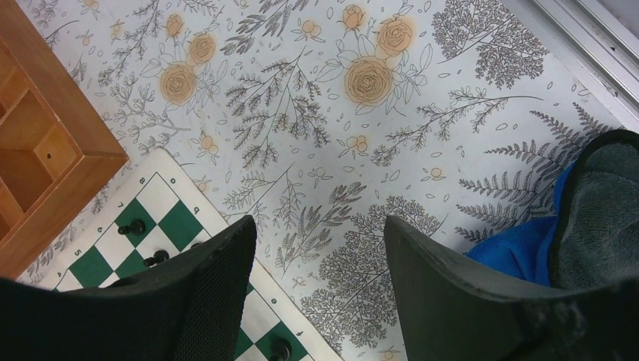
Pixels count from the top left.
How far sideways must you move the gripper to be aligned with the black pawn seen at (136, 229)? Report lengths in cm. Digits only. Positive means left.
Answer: 18.1
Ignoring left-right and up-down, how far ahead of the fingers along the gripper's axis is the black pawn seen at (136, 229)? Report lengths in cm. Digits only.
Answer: 8.7
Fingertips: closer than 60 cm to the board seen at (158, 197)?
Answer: Yes
